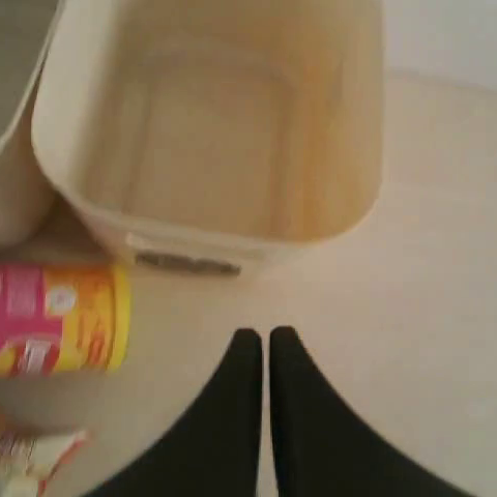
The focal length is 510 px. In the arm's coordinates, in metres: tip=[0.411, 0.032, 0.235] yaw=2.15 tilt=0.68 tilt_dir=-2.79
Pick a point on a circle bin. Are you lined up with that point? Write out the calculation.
Circle bin: at (206, 129)
Spot straight below the gripper: (196, 379)
Error right in the picture ≈ -0.002 m
Error up in the picture ≈ 0.187 m
Picture right, in the arm's axes = (cos(yaw), sin(yaw)) = (cos(2.15), sin(2.15)) = (-0.547, 0.837)
Picture up, in the arm's axes = (-sin(yaw), cos(yaw)) = (-0.837, -0.547)
Move = error right × picture right + error up × picture up = -0.002 × (-0.547, 0.837) + 0.187 × (-0.837, -0.547) = (-0.155, -0.104) m
Goal = tip + move = (0.411, 0.032) + (-0.155, -0.104) = (0.256, -0.072) m
Distance to move = √((-0.155)² + (-0.104)²) = 0.187 m
Lined up (within 0.02 m)? 0.187 ≥ 0.02, so no
